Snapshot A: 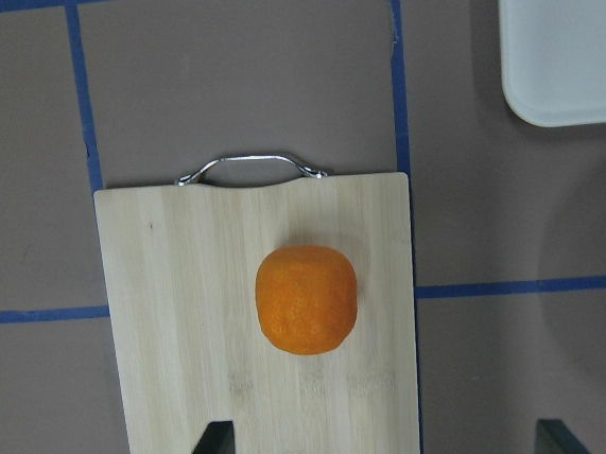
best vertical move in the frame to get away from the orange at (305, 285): down
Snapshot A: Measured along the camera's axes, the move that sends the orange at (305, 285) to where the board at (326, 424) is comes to 0.4 inches to the right, 4.6 inches down and 3.4 inches forward.
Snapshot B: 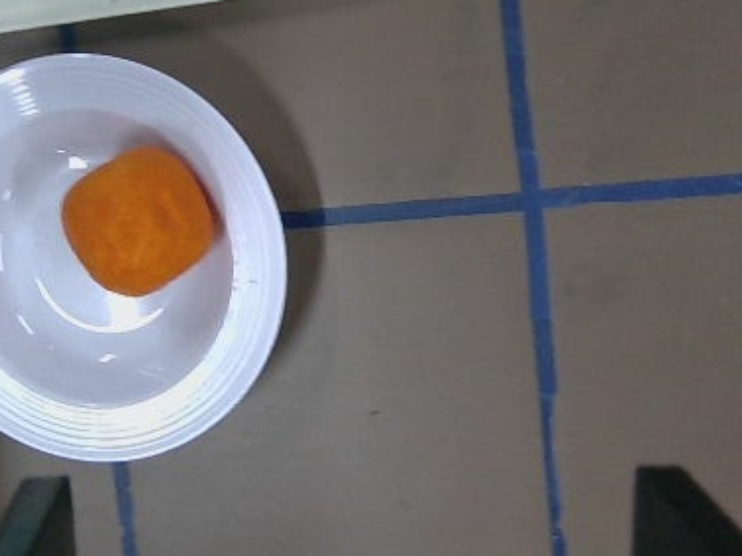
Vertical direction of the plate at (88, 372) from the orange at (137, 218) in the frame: down
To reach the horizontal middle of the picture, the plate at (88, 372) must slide right.
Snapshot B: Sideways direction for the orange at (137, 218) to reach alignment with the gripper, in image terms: right.
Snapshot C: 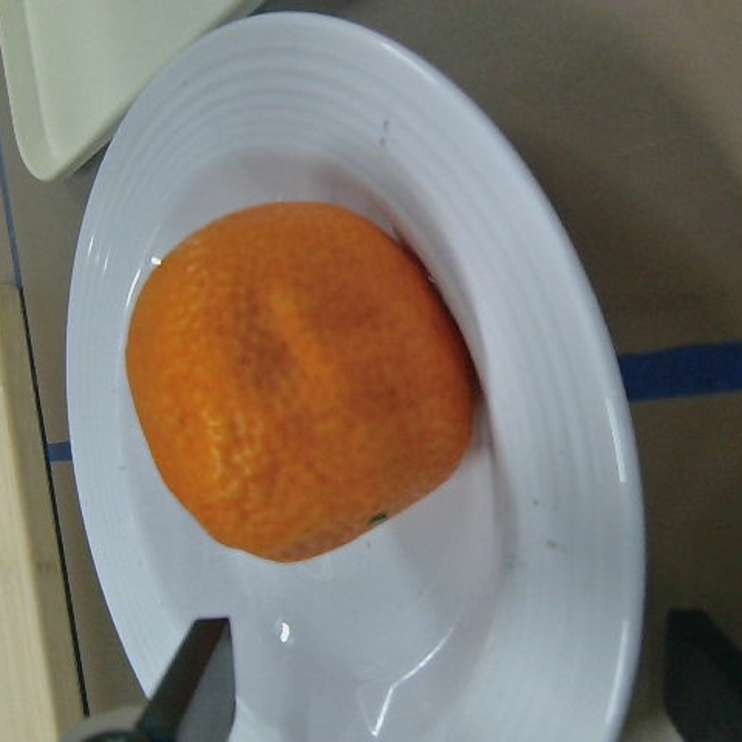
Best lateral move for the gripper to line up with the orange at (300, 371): left.
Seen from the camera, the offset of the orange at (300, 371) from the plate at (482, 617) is 1.4 inches to the left, 2.1 inches up and 1.0 inches back.
